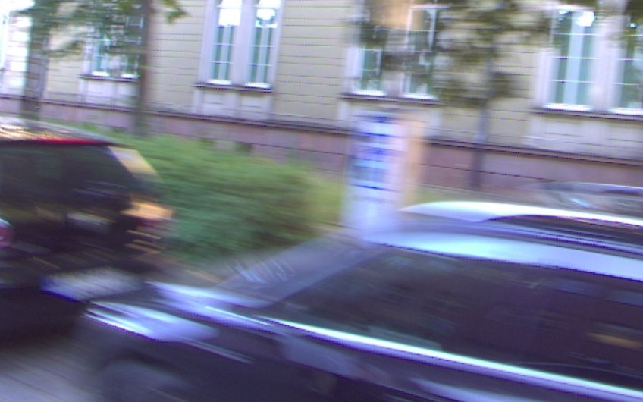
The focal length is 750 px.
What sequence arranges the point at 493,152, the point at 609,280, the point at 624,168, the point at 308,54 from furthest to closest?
the point at 308,54, the point at 493,152, the point at 624,168, the point at 609,280

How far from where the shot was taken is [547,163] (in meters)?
18.7

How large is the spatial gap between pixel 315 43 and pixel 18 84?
14.5 metres

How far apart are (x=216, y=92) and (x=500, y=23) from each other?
17647 mm

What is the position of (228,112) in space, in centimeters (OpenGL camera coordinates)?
(-298, 285, -2573)

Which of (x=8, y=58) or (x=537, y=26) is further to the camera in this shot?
(x=8, y=58)

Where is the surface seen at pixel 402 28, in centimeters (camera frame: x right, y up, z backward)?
(73, 147, -659)

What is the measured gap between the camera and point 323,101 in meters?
23.4

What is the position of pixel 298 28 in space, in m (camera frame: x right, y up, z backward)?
(-0.66, 5.28, -24.11)

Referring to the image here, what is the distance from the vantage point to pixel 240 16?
84.0ft

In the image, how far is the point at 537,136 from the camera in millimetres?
18970

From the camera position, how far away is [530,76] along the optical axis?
62.9 ft

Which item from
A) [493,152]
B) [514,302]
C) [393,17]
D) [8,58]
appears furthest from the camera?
[8,58]

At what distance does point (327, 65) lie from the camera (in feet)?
76.6

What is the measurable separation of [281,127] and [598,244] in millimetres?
22056

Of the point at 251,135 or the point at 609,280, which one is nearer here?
the point at 609,280

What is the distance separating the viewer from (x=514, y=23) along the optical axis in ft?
32.2

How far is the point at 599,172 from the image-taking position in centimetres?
1787

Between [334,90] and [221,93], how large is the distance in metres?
4.75

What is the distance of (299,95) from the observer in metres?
24.0

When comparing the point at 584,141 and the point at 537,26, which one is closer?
the point at 537,26

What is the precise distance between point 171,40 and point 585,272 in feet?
87.5

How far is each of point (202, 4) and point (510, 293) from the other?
24508 mm
